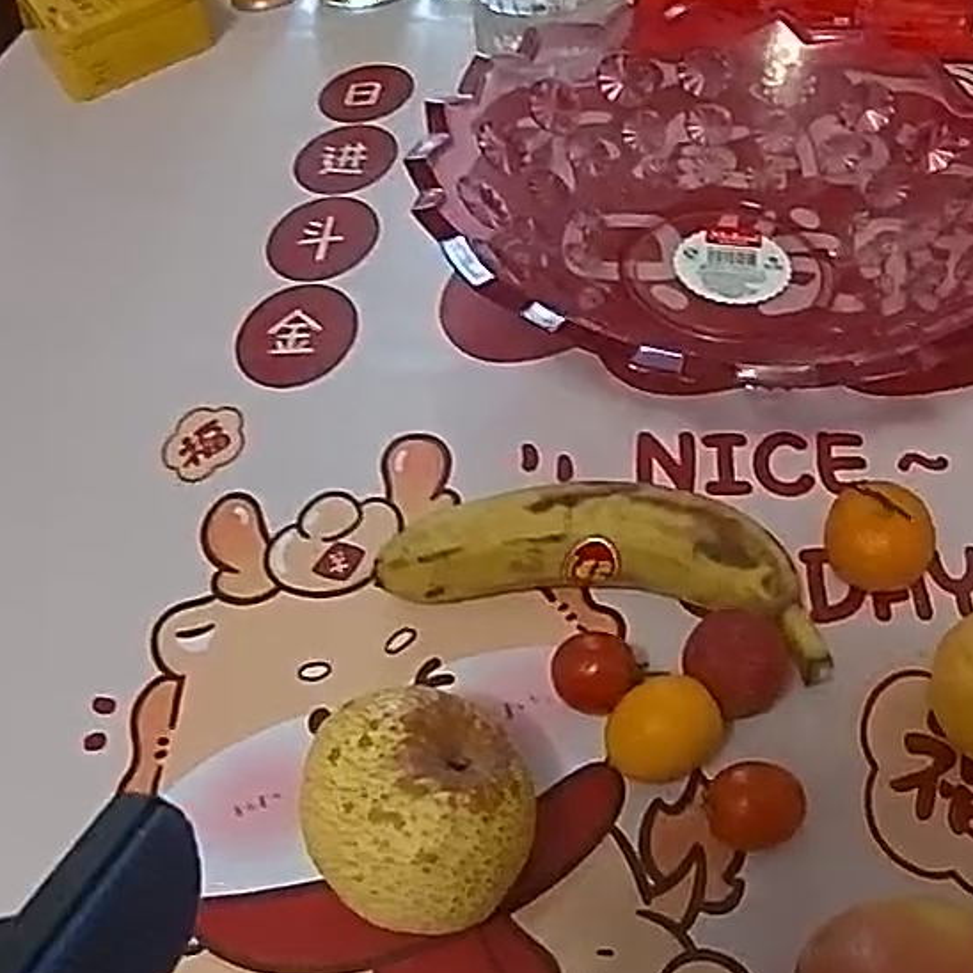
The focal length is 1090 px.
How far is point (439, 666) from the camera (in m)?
0.36
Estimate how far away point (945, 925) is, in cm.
25.5
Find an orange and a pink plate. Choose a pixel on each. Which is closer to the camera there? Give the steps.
Orange: pixel (664, 723), depth ≈ 31.9 cm
Pink plate: pixel (762, 203), depth ≈ 51.1 cm
Depths: 31.9 < 51.1
Answer: orange
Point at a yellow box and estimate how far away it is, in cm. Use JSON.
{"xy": [112, 2], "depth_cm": 56.6}
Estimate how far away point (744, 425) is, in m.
0.43
